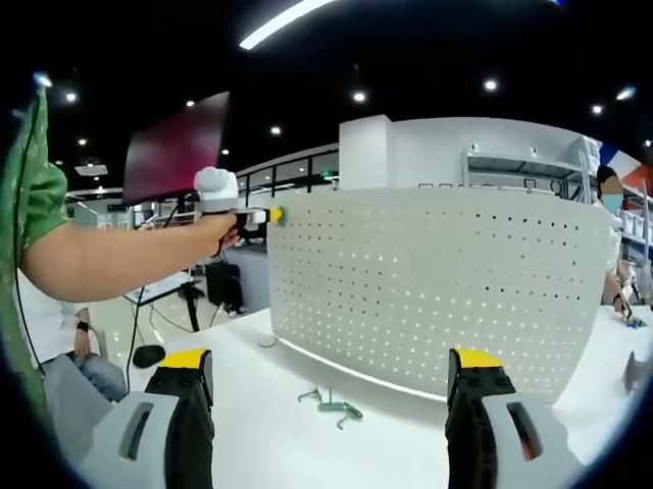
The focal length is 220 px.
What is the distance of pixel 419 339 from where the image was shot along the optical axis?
1.046ft

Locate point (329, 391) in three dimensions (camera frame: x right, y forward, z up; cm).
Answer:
(-0.2, 35.1, -26.8)

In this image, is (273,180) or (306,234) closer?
(306,234)

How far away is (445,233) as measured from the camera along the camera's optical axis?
0.284 m

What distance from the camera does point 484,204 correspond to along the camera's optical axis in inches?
9.57

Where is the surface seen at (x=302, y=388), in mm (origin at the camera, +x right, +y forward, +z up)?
(-53, 356, -266)

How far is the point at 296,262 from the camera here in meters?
0.463

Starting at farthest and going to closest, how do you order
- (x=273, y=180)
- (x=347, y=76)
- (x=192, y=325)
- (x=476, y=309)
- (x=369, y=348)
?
(x=273, y=180)
(x=347, y=76)
(x=192, y=325)
(x=369, y=348)
(x=476, y=309)

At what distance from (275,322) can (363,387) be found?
0.284 m

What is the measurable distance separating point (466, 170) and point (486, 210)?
187.3cm

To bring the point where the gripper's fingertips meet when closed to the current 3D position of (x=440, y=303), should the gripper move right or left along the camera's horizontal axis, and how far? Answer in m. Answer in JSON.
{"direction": "right", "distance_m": 0.159}

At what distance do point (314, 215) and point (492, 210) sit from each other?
0.317 meters

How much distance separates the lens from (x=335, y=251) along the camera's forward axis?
402 millimetres

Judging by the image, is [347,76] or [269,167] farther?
[269,167]

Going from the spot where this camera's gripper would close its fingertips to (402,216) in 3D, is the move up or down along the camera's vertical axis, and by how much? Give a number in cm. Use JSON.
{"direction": "up", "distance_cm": 11.1}

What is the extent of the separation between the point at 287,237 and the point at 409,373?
379 millimetres

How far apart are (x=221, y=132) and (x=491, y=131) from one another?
2.909m

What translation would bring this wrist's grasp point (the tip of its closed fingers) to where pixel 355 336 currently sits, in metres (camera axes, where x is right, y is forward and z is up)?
(0.038, 0.266, -0.109)

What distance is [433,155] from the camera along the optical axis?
2.341 meters

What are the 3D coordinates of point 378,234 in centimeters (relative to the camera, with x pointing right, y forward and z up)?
(7.9, 34.8, 2.8)

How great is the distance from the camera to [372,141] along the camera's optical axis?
98.76 inches

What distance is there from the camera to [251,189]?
4910 millimetres

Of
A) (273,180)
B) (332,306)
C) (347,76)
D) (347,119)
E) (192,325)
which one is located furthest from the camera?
(273,180)

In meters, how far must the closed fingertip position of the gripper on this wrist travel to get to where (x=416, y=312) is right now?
0.235

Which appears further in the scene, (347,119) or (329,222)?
(347,119)

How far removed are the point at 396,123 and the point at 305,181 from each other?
2.155 meters

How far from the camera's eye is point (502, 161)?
1.509 m
